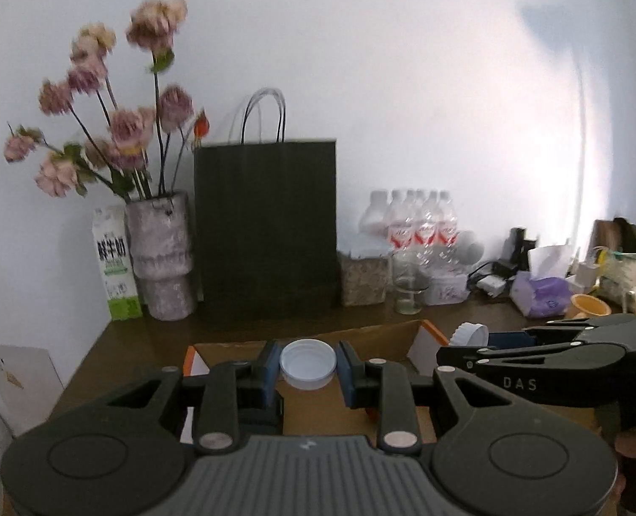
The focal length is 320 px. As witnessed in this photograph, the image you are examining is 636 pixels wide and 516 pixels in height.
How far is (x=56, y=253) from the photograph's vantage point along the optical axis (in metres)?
0.58

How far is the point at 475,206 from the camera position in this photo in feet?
2.40

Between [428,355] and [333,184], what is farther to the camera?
[333,184]

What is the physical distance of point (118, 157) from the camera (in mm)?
384

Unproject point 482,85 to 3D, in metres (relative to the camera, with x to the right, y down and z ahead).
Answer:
(0.419, -0.442, 0.636)

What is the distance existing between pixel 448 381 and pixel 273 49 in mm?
671

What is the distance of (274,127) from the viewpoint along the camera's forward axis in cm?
60.2

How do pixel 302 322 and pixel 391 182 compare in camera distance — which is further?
pixel 391 182

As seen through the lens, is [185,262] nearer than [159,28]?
No

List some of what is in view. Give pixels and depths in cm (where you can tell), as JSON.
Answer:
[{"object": "purple tissue pack", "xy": [542, 293], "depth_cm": 54.8}, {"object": "small round white plastic lid", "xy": [308, 364], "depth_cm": 12.6}, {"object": "orange cup", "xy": [591, 306]}]

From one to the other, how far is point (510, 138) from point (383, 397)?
871 millimetres

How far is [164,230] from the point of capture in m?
0.51

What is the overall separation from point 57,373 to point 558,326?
1.14 meters

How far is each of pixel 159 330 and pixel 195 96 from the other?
474mm

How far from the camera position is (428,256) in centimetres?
68.6

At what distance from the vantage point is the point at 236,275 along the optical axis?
0.57 meters

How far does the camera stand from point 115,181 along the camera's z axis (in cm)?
46.3

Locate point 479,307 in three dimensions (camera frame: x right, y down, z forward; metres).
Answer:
(0.352, 0.104, 0.618)
